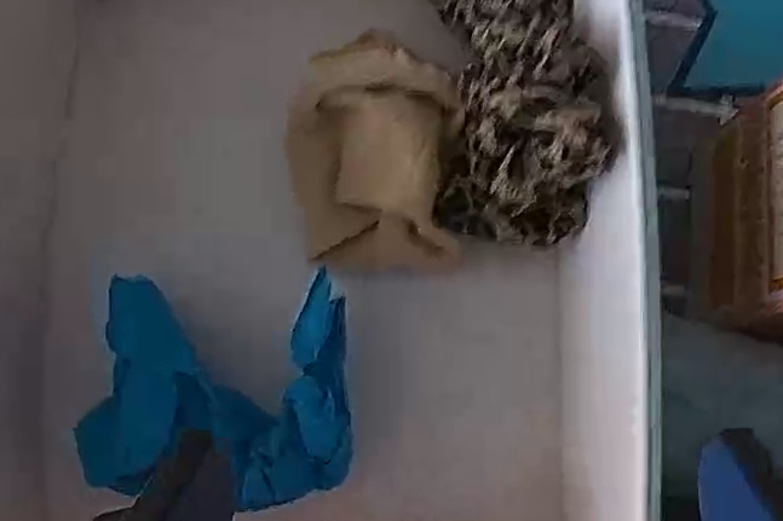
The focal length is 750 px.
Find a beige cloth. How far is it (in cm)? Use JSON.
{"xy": [373, 117], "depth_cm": 24.2}
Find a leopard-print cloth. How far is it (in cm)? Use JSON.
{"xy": [534, 145], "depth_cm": 21.6}
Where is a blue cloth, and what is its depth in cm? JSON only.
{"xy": [286, 456], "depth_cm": 21.9}
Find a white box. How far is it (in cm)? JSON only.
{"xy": [144, 13], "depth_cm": 27.1}
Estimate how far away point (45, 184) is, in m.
0.247
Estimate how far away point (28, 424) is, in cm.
23.0
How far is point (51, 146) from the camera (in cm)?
25.0
